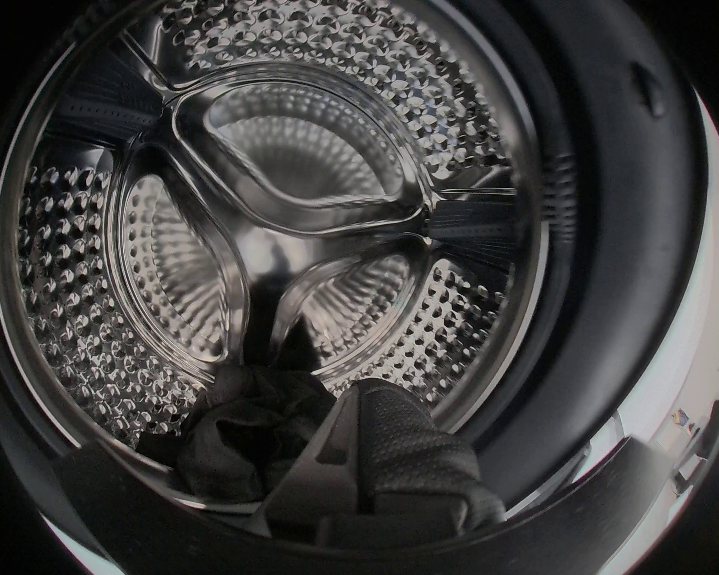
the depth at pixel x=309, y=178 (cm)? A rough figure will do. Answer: Depth: 22 centimeters.
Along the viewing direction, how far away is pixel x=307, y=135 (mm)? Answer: 210 millimeters from the camera.
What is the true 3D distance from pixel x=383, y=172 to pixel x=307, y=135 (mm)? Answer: 117 millimeters or so.
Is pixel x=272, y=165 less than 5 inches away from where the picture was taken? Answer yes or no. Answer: No
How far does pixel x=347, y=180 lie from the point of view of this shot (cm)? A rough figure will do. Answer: About 24 centimeters from the camera.
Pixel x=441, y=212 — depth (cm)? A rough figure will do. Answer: It's roughly 26 centimeters from the lens.
